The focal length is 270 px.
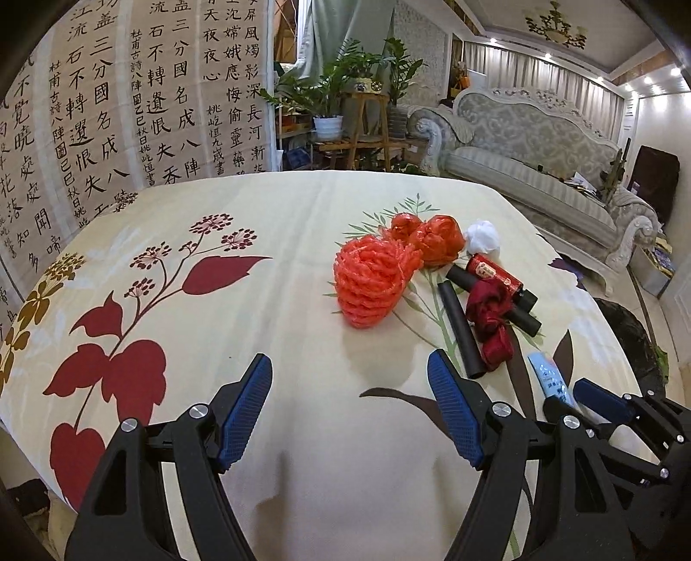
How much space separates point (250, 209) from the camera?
314 mm

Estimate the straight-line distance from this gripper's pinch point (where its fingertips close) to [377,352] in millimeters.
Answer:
41

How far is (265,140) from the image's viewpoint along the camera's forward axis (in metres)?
1.01

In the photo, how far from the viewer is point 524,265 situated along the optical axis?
9.69 inches

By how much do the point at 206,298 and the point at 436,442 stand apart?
0.638 ft

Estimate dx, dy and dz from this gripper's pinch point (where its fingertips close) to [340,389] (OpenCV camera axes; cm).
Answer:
(-0.5, 2.3, 1.6)

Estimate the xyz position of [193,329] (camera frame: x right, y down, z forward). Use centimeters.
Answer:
(-11.5, 2.9, 17.1)

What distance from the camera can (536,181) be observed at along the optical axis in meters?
1.21

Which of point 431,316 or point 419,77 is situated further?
point 419,77

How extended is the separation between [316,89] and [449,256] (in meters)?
1.34

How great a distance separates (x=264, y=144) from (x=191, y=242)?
0.98 m

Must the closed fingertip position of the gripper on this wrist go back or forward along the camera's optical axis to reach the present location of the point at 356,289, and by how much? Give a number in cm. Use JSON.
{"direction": "forward", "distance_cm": 2.4}

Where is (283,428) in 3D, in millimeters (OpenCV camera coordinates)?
(-35, 74, 126)

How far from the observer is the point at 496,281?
0.18 m

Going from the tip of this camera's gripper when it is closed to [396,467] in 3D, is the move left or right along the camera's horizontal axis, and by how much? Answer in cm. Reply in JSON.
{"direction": "right", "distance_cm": 2.4}

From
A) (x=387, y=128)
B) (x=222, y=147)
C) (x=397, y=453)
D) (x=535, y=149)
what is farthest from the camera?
(x=535, y=149)

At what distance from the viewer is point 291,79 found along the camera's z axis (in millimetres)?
1011

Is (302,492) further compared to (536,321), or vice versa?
(536,321)

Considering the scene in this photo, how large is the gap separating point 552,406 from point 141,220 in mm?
519

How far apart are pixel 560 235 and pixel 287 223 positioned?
172.1cm

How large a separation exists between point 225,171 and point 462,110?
2030 millimetres

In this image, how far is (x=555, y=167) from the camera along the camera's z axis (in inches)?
56.29

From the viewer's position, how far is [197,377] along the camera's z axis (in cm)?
14.2

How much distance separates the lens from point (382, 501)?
0.10m

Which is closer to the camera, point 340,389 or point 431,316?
point 340,389

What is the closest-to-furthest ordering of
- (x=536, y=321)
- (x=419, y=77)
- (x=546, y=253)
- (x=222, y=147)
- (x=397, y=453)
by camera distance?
1. (x=397, y=453)
2. (x=536, y=321)
3. (x=546, y=253)
4. (x=222, y=147)
5. (x=419, y=77)

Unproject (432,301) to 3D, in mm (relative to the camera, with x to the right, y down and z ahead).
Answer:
(66, 9, 203)
